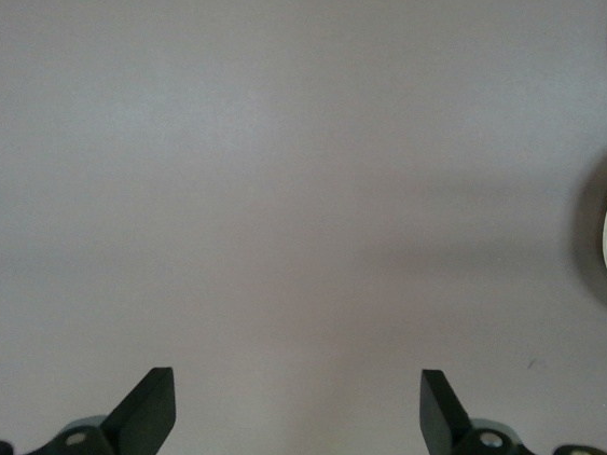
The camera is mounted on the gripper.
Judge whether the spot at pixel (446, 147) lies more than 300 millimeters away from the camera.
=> yes
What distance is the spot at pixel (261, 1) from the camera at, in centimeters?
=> 54 centimeters from the camera.
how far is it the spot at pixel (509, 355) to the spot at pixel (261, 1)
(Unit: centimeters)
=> That's roughly 61 centimeters.
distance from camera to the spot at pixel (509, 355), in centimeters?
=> Somewhere near 61 centimeters.
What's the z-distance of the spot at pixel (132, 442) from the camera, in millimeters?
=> Its depth is about 120 millimeters.
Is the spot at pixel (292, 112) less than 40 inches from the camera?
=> yes
